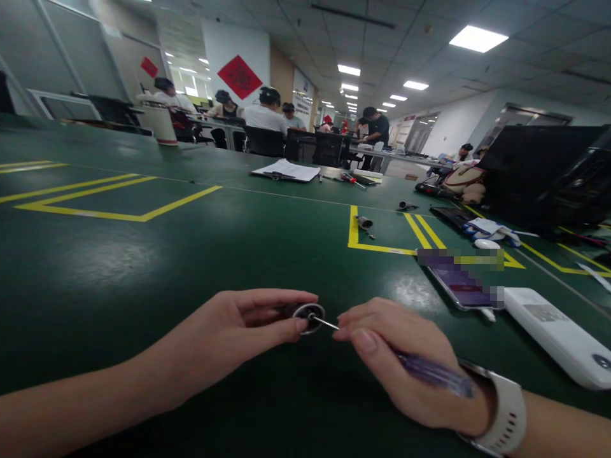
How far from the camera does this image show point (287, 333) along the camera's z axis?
6.08 inches

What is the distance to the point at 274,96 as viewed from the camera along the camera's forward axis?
7.253 feet

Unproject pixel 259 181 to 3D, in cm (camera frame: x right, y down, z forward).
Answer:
(-14.7, -22.2, 74.4)

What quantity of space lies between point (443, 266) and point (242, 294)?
0.366 metres

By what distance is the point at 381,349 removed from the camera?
0.116 m

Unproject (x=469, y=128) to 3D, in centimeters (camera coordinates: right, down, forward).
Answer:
(449.4, -369.8, 451.2)

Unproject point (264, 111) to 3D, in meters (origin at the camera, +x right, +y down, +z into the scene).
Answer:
(-0.389, -1.646, 2.234)

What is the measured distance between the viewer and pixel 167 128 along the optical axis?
3.390 feet

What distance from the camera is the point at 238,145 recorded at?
114.81 inches

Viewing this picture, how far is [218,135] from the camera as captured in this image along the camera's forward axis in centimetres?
438.6

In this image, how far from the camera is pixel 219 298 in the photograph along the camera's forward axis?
168mm

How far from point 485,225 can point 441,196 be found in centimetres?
37.2

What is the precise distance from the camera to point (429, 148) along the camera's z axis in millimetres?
6487

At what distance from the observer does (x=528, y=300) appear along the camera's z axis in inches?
8.98
